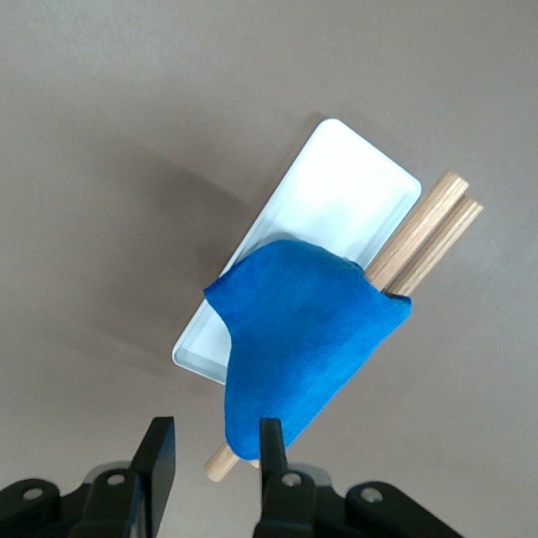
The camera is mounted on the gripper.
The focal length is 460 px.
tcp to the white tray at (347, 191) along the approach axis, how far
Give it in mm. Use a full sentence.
The gripper's remaining advance to be level with the white tray at (347, 191) is 218 mm.

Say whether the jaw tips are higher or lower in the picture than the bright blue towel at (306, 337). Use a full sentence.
The jaw tips are lower in the picture.

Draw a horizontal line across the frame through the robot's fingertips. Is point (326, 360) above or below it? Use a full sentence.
Point (326, 360) appears above the robot's fingertips in the frame.

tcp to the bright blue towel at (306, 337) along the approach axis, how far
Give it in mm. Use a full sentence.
The gripper's remaining advance to be level with the bright blue towel at (306, 337) is 113 mm.

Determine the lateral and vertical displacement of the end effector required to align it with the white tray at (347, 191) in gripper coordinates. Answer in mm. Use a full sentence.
The alignment correction needed for the white tray at (347, 191) in the gripper frame is 93 mm right and 123 mm up.

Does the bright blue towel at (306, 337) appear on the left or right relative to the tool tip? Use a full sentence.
Compared with the jaws, the bright blue towel at (306, 337) is off to the right.

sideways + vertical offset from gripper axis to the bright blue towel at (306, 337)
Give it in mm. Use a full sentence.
In the tool frame, pointing the fingers straight at the bright blue towel at (306, 337) calls for a shift of 47 mm right and 24 mm up.

